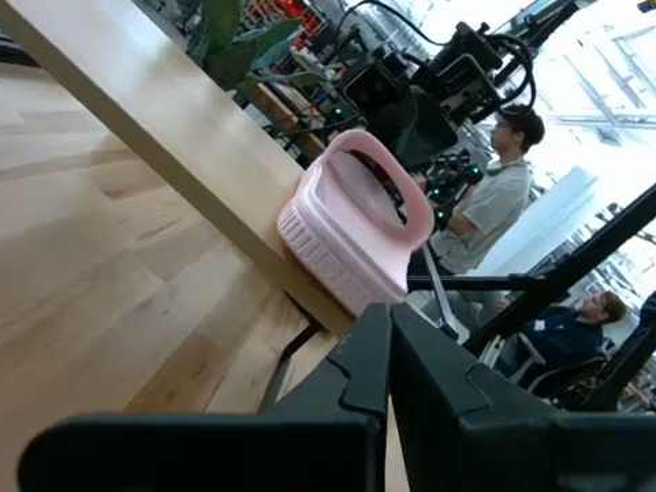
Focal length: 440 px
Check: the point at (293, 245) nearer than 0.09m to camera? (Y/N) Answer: N
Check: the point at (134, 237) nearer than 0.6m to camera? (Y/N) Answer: Y
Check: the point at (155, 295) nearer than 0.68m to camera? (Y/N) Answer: Y
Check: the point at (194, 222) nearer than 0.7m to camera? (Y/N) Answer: Y
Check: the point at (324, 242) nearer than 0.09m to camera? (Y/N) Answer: N
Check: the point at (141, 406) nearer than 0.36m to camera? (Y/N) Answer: Y
